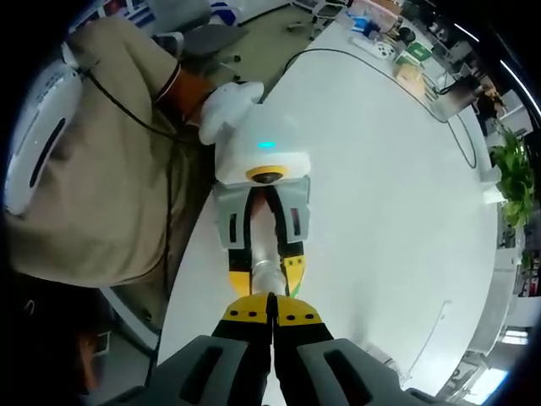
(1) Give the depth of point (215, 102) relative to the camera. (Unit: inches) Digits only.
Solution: 4.0
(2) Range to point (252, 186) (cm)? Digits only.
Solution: 16.7
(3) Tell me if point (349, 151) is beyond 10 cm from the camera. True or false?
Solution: true
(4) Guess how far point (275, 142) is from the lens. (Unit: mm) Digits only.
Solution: 105
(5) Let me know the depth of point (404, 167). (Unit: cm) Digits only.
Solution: 28.7
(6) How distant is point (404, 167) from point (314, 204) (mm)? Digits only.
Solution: 216
